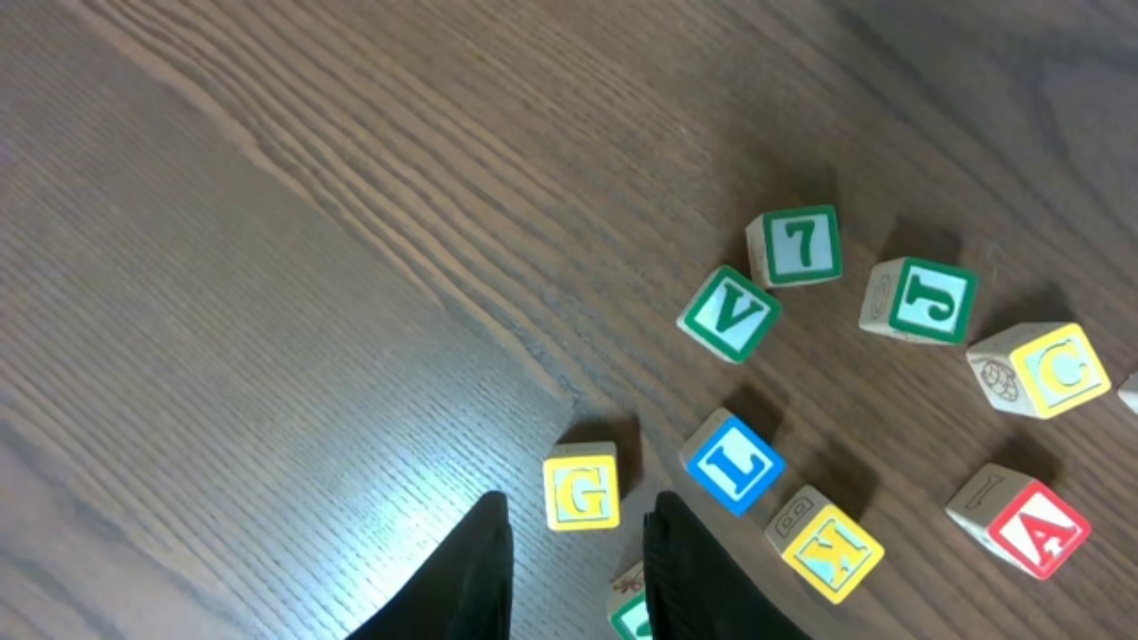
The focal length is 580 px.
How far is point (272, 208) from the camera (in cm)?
28.5
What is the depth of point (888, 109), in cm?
26.2
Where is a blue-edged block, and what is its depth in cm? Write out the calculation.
Pixel: (733, 463)
Edge pixels: (706, 487), (755, 435)
Size in the image = sqrt((755 - 706)^2 + (487 - 435)^2) = 71 px
Actual size: about 2.9 cm
Distance = focal length * actual size / size in the image = 580 * 2.9 / 71 = 23.7 cm
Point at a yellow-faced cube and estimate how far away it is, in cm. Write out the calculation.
Pixel: (582, 488)
Edge pixels: (544, 489), (617, 484)
Size in the image = sqrt((617 - 544)^2 + (489 - 484)^2) = 73 px
Actual size: about 3.0 cm
Distance = focal length * actual size / size in the image = 580 * 3.0 / 73 = 23.8 cm
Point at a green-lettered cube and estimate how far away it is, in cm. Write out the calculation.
Pixel: (729, 317)
Edge pixels: (706, 347), (752, 284)
Size in the image = sqrt((752 - 706)^2 + (347 - 284)^2) = 78 px
Actual size: about 3.2 cm
Distance = focal length * actual size / size in the image = 580 * 3.2 / 78 = 23.8 cm
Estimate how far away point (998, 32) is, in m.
0.26
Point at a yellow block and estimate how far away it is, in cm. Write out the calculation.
Pixel: (1057, 365)
Edge pixels: (1026, 388), (1095, 353)
Size in the image = sqrt((1095 - 1026)^2 + (388 - 353)^2) = 77 px
Actual size: about 2.9 cm
Distance = focal length * actual size / size in the image = 580 * 2.9 / 77 = 21.8 cm
